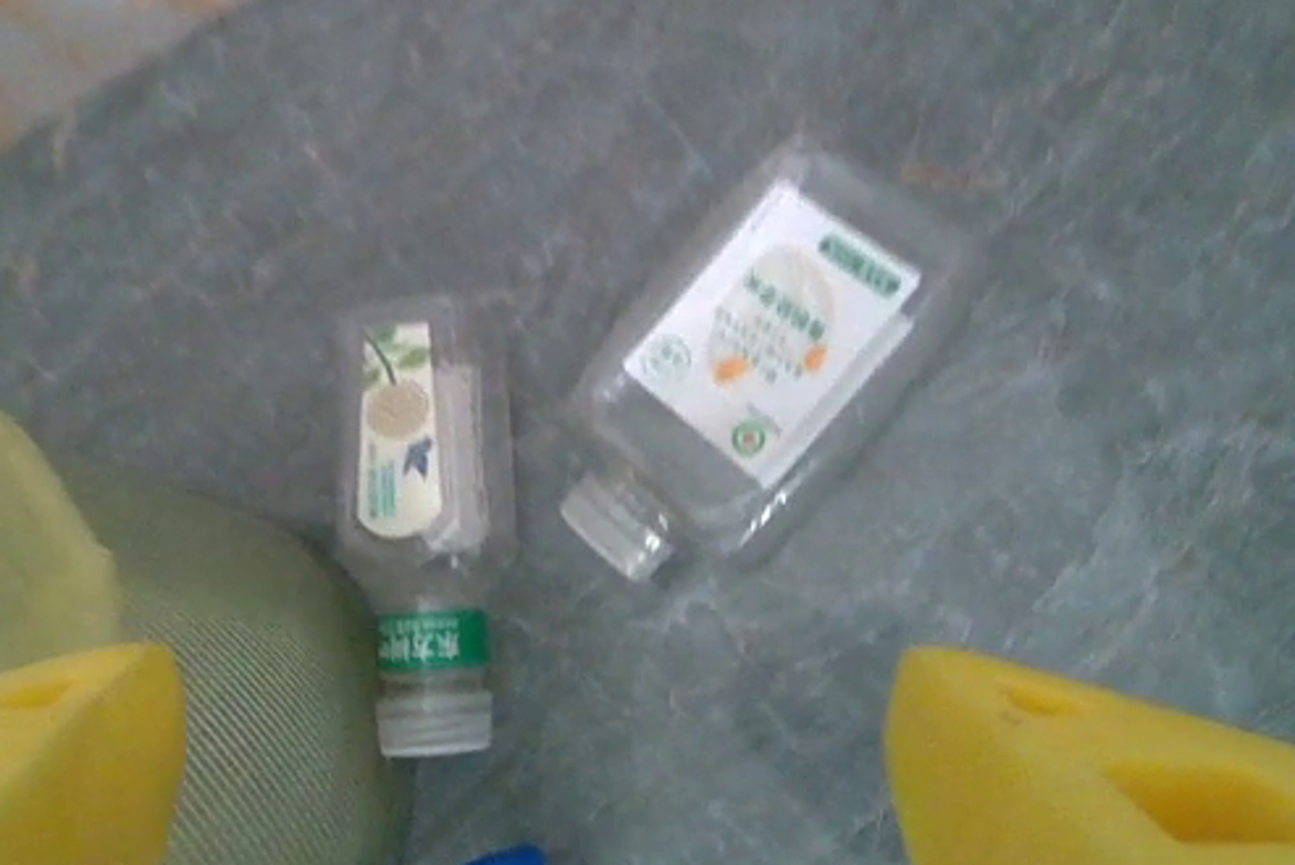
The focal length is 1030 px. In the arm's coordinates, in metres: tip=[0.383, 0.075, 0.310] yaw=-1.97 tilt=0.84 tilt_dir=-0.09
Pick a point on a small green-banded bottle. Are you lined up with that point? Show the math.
Small green-banded bottle: at (413, 527)
Where the gripper would land, going straight down: (809, 668)
Offset right in the image ≈ -0.126 m
Offset up in the image ≈ 0.048 m
Image right, in the arm's axes = (cos(yaw), sin(yaw)) = (cos(-1.97), sin(-1.97)) = (-0.389, -0.921)
Image up, in the arm's axes = (-sin(yaw), cos(yaw)) = (0.921, -0.389)
Move = offset right × image right + offset up × image up = -0.126 × (-0.389, -0.921) + 0.048 × (0.921, -0.389) = (0.093, 0.097) m
Goal = tip + move = (0.383, 0.075) + (0.093, 0.097) = (0.476, 0.172) m
Distance to move = √(0.093² + 0.097²) = 0.134 m
Lined up (within 0.02 m)? 0.134 ≥ 0.02, so no
